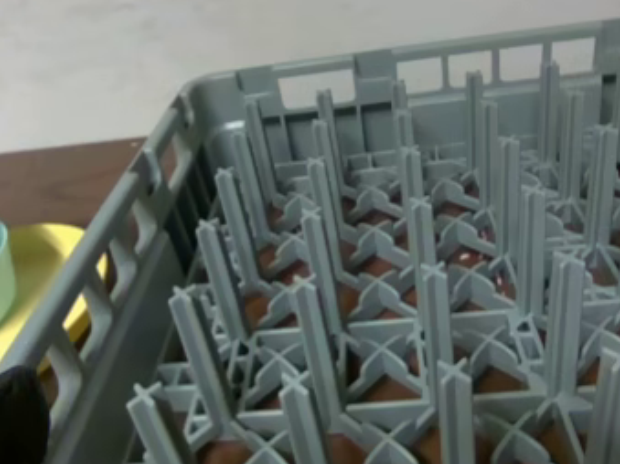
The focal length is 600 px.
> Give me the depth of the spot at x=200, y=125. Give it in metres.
0.460
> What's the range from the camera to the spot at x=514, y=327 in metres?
0.306
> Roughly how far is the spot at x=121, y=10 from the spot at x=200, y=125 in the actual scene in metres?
0.200
